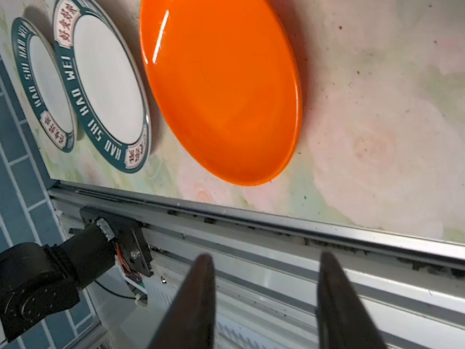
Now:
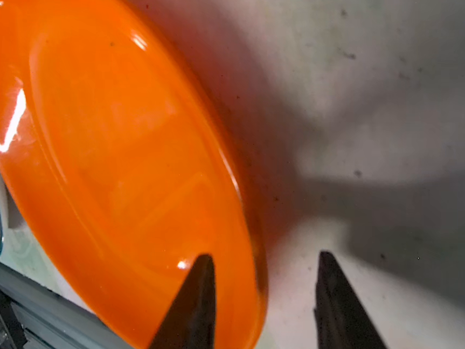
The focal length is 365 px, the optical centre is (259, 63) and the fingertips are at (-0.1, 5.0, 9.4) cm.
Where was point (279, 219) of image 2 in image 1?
[308, 71]
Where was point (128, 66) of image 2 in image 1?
[227, 0]
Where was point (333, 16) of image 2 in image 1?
out of view
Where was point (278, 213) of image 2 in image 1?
[307, 68]
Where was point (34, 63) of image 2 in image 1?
[177, 6]
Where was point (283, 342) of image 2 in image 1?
[318, 159]
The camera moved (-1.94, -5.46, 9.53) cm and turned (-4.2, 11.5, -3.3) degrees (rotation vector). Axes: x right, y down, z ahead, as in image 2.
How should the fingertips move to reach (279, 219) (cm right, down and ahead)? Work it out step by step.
In image 1: (308, 71)
Lens distortion: small
Corrected for the turn = (308, 71) rotated by (4.2, -11.5, 3.3) degrees = (235, 45)
Parallax in y = 45 - 219 = -174 px
Pixels from centre = 45 - 63 = -18 px
Depth = (focal length · move down - pixels from centre · move ahead) / parallax = (365 · (-5.46) - (-18) · 9.53) / (-174) = (-1992.9 - (-171.54)) / (-174) = -1821.36 / (-174) = 10.5 cm
Right of the camera ≈ 0.6 cm
Down from the camera ≈ 4.2 cm
Offset = (right, down, depth) - fingertips = (0.6, 4.2, 10.5) - (-0.1, 5.0, 9.4) = (0.7, -0.8, 1.1) cm
If I closed now, would that point be between the fingertips? maybe
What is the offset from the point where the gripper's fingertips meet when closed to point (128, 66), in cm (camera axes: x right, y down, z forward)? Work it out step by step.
In image 1: (227, 0)
Lens distortion: small
Corrected for the turn = (227, 0) rotated by (4.2, -11.5, 3.3) degrees = (154, -35)
Parallax in y = -35 - 66 = -101 px
Pixels from centre = -35 - 63 = -98 px
Depth = (focal length · move down - pixels from centre · move ahead) / parallax = (365 · (-5.46) - (-98) · 9.53) / (-101) = (-1992.9 - (-933.94)) / (-101) = -1058.96 / (-101) = 10.5 cm
Right of the camera = (x - centre x) · depth / focal length = (128 - 259) · 10.5 / 365 = -3.8 cm
Down from the camera = (y - centre y) · depth / focal length = (66 - 63) · 10.5 / 365 = 0.1 cm
Offset = (right, down, depth) - fingertips = (-3.8, 0.1, 10.5) - (-0.1, 5.0, 9.4) = (-3.7, -4.9, 1.1) cm
If I closed now, would that point be between the fingertips? no
